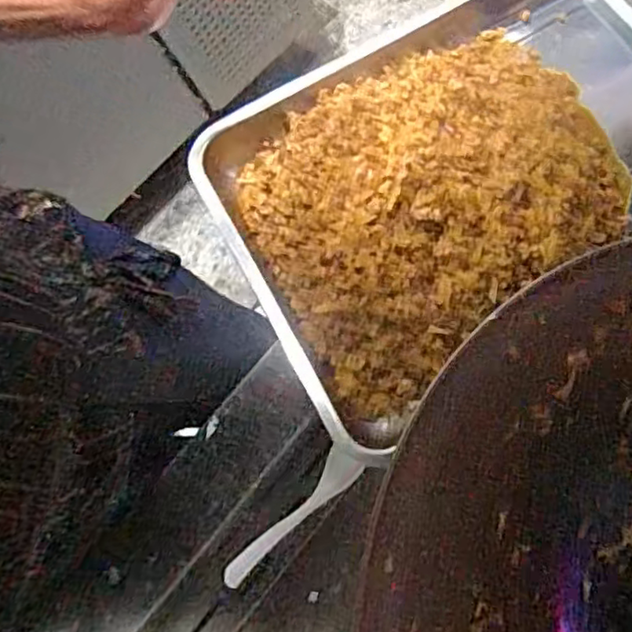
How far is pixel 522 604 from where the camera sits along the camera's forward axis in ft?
1.671

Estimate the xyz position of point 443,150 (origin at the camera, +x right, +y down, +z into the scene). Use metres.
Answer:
(0.107, -0.140, 0.497)

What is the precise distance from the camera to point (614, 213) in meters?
0.516

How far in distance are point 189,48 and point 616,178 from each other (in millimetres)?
926

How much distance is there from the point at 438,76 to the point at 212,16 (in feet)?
2.474

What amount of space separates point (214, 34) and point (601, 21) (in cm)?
83.2

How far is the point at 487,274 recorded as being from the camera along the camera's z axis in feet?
1.577

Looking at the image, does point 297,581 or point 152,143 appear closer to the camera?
point 297,581

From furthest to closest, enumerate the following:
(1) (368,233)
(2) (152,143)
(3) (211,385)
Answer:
(2) (152,143)
(3) (211,385)
(1) (368,233)

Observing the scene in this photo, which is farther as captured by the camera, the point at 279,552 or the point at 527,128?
the point at 279,552

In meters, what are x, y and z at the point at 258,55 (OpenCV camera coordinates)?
(-0.118, -0.558, 1.305)

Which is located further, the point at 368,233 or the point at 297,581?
the point at 297,581

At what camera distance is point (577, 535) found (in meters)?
0.506

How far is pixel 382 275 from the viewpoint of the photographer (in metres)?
0.496

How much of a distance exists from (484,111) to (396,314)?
21.4 cm

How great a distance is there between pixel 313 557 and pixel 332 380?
15.2 cm

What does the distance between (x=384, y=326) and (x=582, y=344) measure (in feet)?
0.521

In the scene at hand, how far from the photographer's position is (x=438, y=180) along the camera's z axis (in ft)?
1.615

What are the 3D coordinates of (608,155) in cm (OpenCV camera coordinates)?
(27.5, -15.0, 52.9)

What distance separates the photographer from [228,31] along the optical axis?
1208 mm

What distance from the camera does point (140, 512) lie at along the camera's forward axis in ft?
1.775

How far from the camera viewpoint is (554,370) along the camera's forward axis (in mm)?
476

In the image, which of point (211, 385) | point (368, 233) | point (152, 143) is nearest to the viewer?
point (368, 233)
